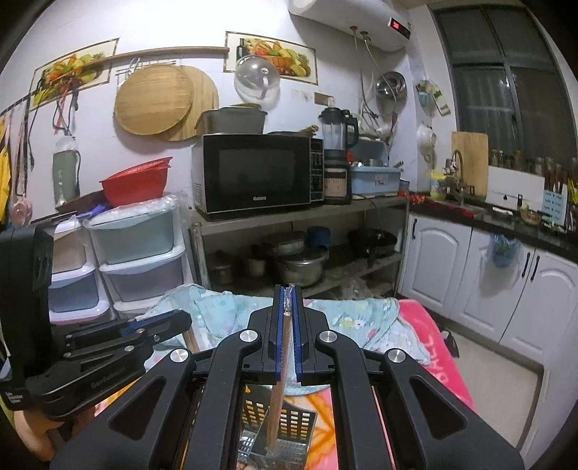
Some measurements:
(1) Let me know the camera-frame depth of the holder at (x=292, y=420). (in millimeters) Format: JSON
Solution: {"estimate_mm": 214}
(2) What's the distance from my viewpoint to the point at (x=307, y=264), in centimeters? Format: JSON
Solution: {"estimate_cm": 91.9}
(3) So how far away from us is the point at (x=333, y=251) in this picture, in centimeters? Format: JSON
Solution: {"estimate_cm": 134.4}
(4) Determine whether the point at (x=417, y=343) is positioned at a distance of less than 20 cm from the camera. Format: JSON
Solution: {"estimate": false}
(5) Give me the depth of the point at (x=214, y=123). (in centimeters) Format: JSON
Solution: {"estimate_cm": 63.6}
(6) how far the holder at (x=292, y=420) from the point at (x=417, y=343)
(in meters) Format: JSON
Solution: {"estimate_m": 0.356}
